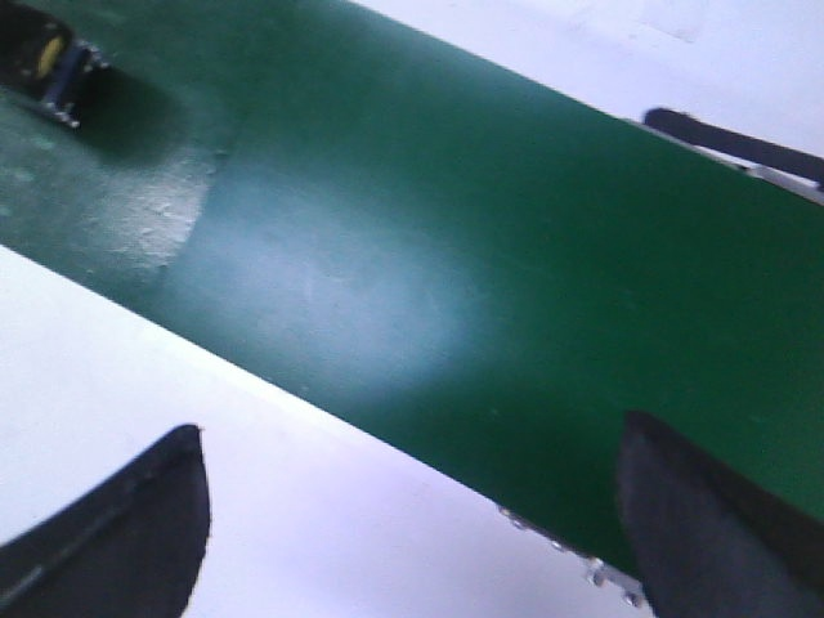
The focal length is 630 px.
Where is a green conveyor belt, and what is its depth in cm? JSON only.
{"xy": [451, 254], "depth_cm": 23.7}
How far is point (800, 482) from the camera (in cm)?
22.2
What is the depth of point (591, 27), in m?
0.32
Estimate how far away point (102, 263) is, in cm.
24.0
